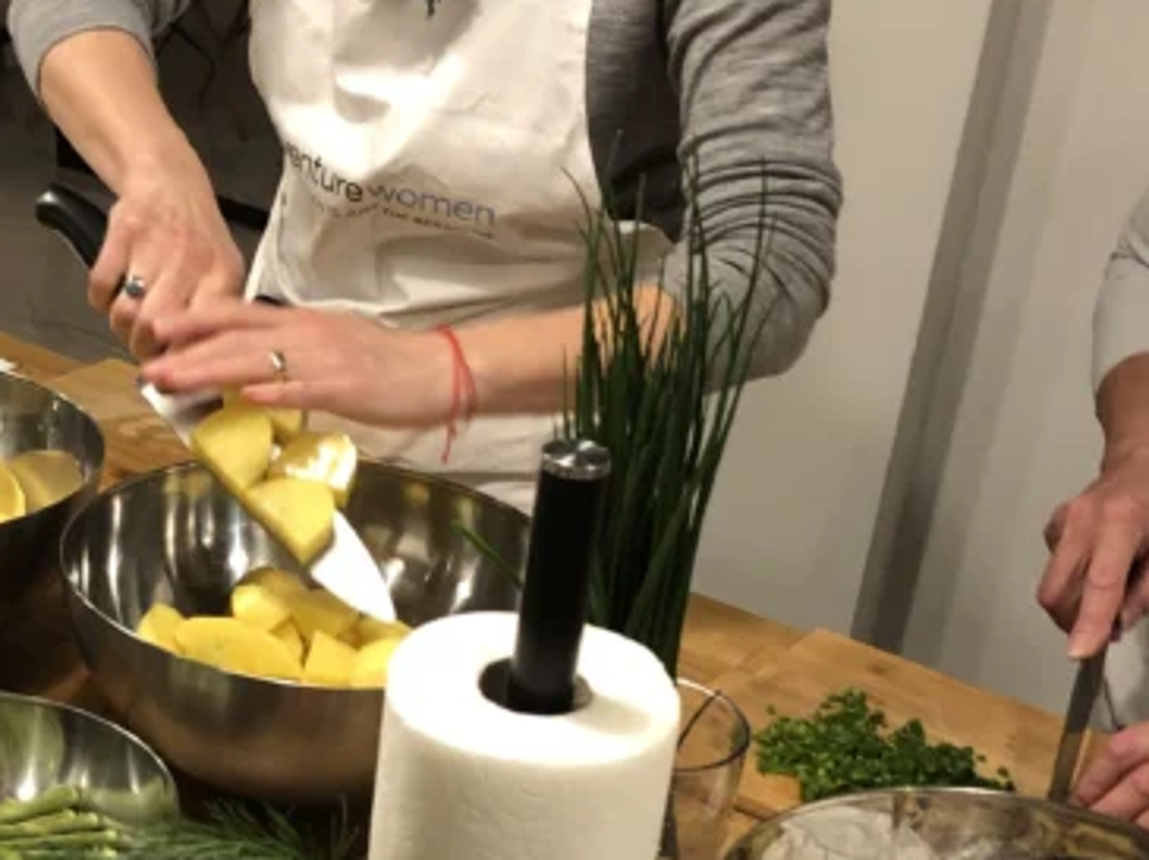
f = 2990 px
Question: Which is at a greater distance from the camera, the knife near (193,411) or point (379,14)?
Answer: Point (379,14), I'd say.

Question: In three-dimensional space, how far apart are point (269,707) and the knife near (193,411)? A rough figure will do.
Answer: About 0.3 meters apart.

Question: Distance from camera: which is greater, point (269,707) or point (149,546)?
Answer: point (149,546)

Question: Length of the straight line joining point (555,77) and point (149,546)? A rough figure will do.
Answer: My estimate is 0.4 meters.

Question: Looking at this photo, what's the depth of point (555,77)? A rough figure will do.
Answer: The camera is 1.9 meters from point (555,77).

